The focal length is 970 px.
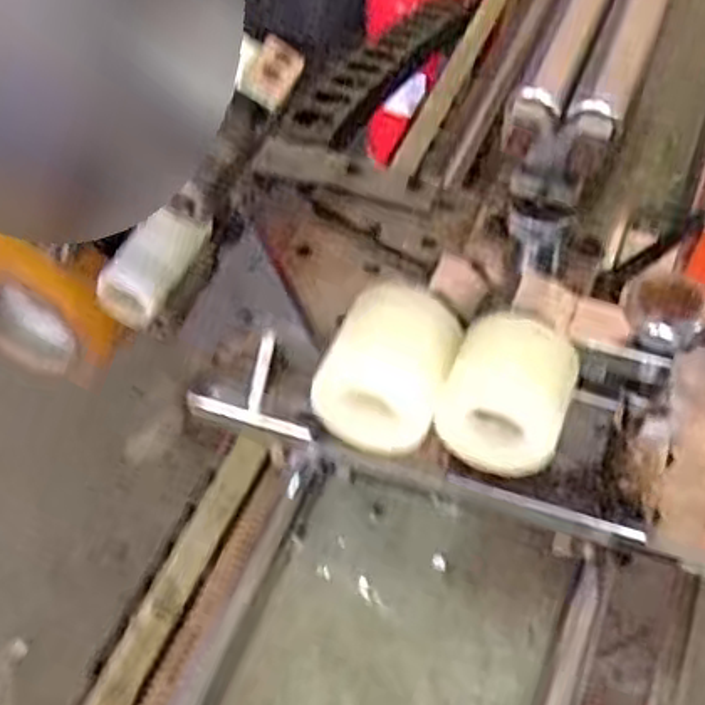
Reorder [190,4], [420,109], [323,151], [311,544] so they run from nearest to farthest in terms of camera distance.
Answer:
[190,4]
[311,544]
[323,151]
[420,109]

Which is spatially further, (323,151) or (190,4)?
(323,151)

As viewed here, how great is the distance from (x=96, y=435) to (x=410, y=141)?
2.577ft

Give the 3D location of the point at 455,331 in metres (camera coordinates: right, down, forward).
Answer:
(0.060, -0.012, 0.563)

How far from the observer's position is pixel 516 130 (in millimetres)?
723

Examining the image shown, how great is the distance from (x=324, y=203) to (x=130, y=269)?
329 millimetres

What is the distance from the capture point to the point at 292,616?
717 millimetres

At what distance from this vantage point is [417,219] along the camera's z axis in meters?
0.873

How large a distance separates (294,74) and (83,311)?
20.6 centimetres

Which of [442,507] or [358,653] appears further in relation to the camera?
[442,507]

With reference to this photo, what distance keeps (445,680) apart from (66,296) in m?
0.373

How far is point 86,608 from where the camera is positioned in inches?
61.45

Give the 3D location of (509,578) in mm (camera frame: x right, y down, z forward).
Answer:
(123, 177, 743)

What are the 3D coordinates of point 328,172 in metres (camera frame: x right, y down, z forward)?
(-0.021, -0.161, 0.899)

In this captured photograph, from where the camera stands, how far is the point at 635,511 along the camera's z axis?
660 mm

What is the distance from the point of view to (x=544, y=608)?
728 millimetres

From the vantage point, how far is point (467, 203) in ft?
2.884

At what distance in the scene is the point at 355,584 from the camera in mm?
730

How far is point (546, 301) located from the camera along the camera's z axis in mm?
585

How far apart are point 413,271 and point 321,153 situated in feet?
0.537

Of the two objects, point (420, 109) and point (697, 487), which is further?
point (420, 109)

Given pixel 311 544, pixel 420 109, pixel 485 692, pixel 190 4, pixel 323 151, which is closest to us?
pixel 190 4

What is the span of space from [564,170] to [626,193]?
0.738 ft
